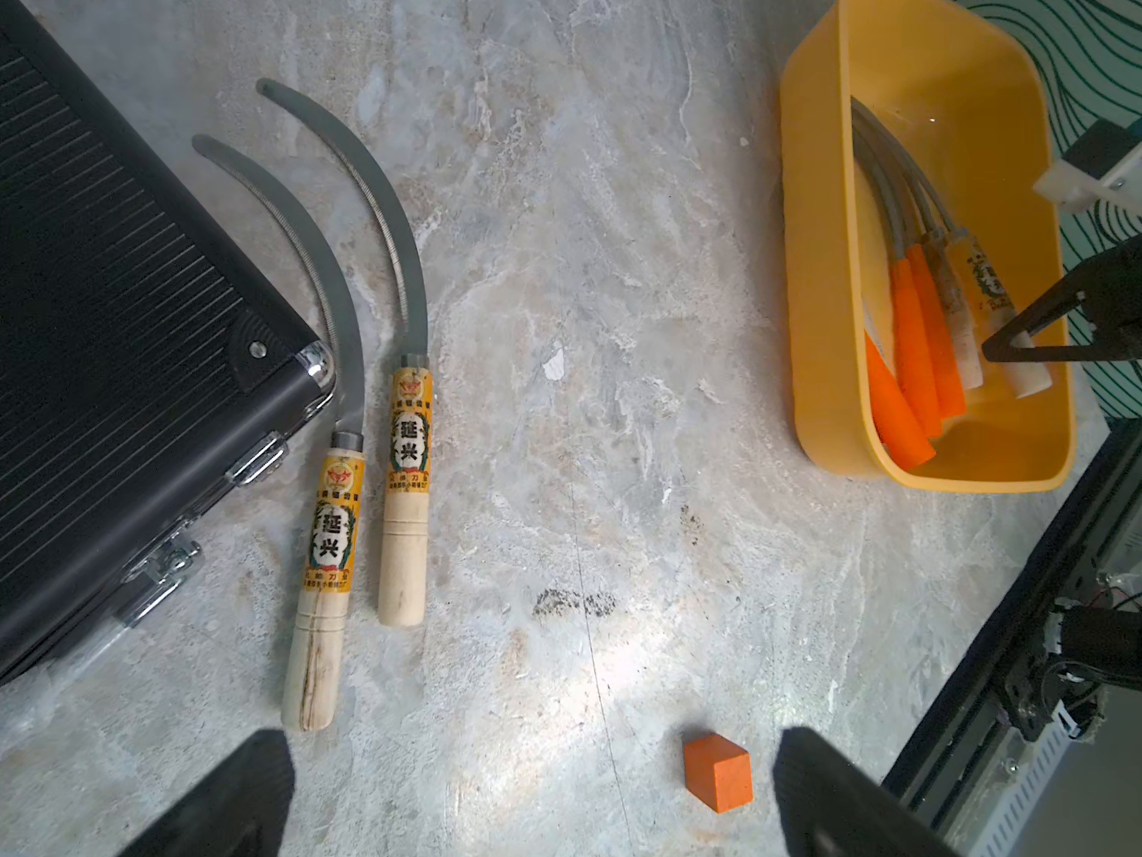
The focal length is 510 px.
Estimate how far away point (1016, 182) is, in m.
0.440
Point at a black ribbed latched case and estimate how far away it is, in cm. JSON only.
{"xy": [47, 386], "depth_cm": 18.3}
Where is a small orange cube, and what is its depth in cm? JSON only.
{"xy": [718, 761], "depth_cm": 31.7}
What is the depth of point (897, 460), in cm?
38.2
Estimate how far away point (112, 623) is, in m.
0.221
